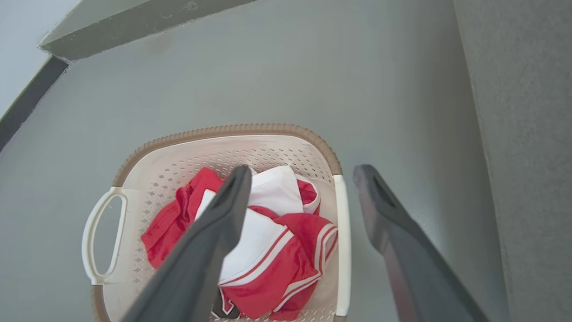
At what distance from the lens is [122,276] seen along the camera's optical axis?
1.042 feet

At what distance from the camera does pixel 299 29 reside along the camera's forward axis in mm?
471

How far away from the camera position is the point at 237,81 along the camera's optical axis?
490 mm

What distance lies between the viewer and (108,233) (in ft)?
1.639

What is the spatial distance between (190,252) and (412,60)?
410 mm

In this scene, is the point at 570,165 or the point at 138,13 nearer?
the point at 570,165

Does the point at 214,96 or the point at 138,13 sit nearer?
the point at 214,96

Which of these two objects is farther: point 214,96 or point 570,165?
point 214,96

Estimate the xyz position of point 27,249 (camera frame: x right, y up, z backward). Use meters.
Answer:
(-0.569, -0.195, -0.579)

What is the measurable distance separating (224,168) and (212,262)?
0.978ft

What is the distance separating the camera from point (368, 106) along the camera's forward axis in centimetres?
38.3

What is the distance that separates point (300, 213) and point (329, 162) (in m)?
0.120

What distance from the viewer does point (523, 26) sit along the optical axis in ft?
0.510

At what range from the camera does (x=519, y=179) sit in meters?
0.172

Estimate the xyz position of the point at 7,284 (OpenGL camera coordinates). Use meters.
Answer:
(-0.609, -0.272, -0.568)

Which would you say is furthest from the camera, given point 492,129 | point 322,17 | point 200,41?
point 200,41

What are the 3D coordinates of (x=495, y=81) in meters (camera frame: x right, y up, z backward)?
(0.167, 0.064, -0.200)

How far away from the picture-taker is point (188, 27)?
0.590m

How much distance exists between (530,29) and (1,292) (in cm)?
95.0

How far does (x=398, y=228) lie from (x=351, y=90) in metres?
0.355

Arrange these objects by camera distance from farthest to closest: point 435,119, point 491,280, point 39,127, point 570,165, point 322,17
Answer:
point 39,127
point 322,17
point 435,119
point 491,280
point 570,165

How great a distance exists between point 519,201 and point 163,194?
1.266 feet

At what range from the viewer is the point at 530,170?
15.7cm
